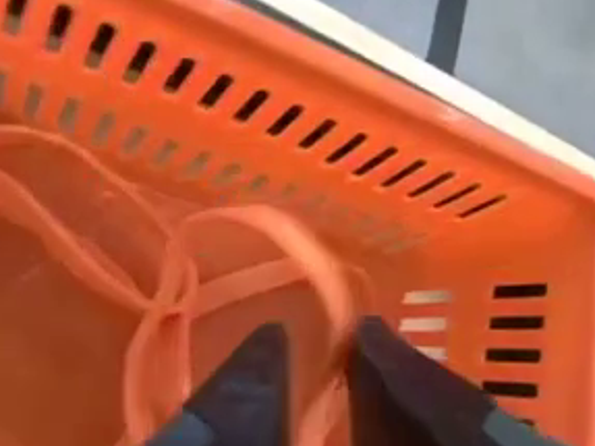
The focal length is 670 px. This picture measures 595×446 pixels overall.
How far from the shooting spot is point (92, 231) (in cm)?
13.7

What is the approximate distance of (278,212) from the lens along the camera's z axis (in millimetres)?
154

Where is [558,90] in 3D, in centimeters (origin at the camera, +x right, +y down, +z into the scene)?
(59.2, -30.2, 157.1)

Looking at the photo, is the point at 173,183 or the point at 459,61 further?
the point at 459,61

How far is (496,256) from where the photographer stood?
15.6cm

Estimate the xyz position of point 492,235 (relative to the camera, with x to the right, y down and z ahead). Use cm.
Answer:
(4.3, 0.3, 15.4)

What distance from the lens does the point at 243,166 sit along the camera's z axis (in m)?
0.14

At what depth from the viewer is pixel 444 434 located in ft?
0.22

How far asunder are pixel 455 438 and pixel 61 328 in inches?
3.58

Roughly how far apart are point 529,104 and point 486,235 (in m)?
1.46

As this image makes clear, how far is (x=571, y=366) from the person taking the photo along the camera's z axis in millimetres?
135

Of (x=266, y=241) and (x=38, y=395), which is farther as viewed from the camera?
(x=266, y=241)

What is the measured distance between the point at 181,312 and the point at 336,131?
0.05 metres

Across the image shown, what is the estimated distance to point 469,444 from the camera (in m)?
0.07

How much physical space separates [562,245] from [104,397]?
10.0cm

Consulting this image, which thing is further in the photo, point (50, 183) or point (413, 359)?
point (50, 183)

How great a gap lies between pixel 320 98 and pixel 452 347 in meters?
0.07

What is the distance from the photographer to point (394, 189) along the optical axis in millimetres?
144

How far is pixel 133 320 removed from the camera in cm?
13.9

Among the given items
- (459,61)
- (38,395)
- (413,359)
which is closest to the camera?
(413,359)

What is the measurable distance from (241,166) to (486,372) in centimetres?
6.9

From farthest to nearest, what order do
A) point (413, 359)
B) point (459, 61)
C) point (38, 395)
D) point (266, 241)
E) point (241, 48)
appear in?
point (459, 61) > point (266, 241) > point (38, 395) > point (241, 48) > point (413, 359)

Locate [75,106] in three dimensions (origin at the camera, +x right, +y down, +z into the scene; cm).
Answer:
(-4.2, -2.2, 12.6)
